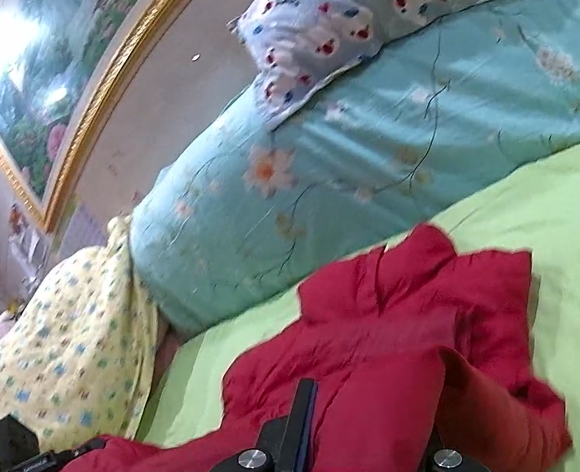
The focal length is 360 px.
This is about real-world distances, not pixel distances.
1. What is the distance between the spot at (196, 107) and the spot at (172, 111), measured point to point?
9.0 centimetres
2. From where this photo was taken, how far away is the spot at (364, 243)?
67.3 centimetres
3. What's the distance from my viewpoint to the spot at (56, 198)?
136.1 centimetres
4. How much extra depth does the spot at (172, 111) have over the spot at (504, 20)?
53.5 centimetres
5. What's the distance from my viewpoint to the spot at (312, 126)?
61.4 centimetres
6. Please tell me the depth of the spot at (69, 306) as seen from the camera.
85.6 centimetres
7. What's the length of the vector from the spot at (504, 20) to the spot at (69, 306)?
115.3 centimetres
8. Report the point-to-point distance between the spot at (56, 198) and the spot at (364, 243).
137.3 centimetres
